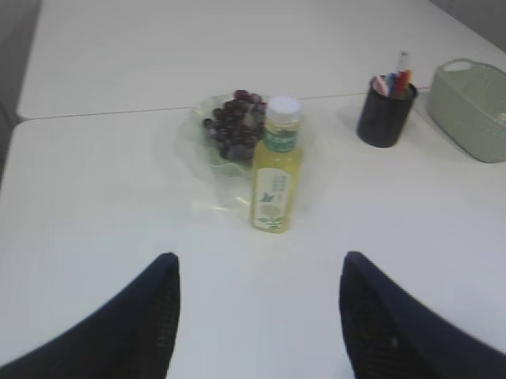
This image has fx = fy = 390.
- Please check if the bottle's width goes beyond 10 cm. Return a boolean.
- False
